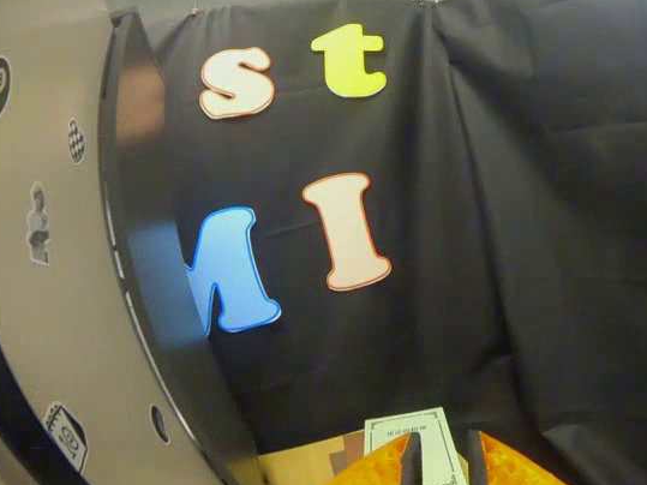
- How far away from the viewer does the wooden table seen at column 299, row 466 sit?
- Looks like 79.0 cm.
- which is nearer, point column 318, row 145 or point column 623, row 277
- I'd say point column 623, row 277.
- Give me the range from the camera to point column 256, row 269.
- I'd say 88.4 cm.
